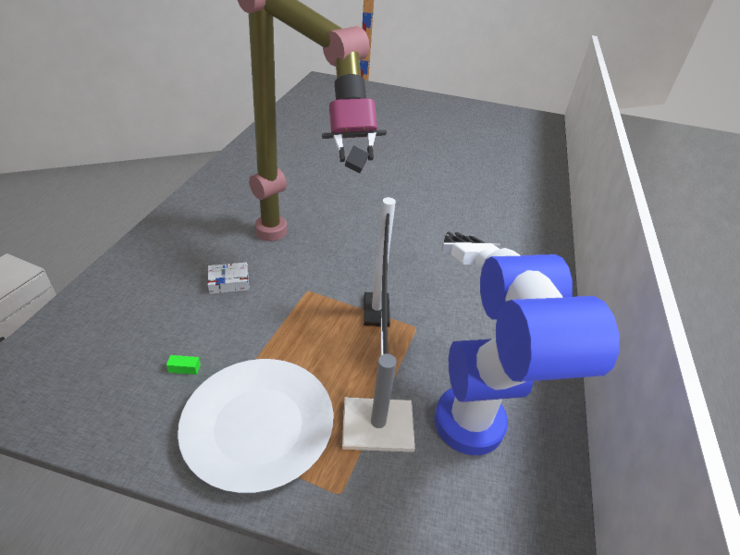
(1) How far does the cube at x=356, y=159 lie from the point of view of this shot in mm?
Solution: 936mm
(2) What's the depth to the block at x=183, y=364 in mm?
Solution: 950mm
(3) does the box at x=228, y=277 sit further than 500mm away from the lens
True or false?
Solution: True
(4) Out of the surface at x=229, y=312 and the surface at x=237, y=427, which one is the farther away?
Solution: The surface at x=229, y=312
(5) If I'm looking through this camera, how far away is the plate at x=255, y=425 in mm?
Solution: 884mm
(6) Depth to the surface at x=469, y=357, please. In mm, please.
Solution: 768mm
